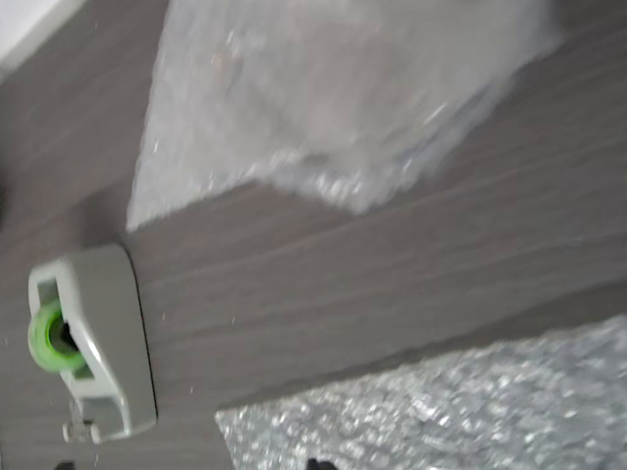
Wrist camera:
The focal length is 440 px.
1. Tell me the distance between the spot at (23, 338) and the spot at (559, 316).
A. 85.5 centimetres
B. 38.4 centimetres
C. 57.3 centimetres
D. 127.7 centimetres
B. 38.4 centimetres
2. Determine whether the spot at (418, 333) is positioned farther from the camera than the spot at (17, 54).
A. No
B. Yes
A. No
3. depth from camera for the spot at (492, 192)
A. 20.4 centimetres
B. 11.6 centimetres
A. 20.4 centimetres
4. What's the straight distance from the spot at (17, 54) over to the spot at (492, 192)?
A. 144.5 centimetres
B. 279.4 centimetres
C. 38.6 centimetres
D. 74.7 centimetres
C. 38.6 centimetres
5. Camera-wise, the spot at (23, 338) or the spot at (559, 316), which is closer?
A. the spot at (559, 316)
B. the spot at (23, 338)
A. the spot at (559, 316)
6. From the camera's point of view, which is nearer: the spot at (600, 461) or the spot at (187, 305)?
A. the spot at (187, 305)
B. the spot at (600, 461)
B. the spot at (600, 461)
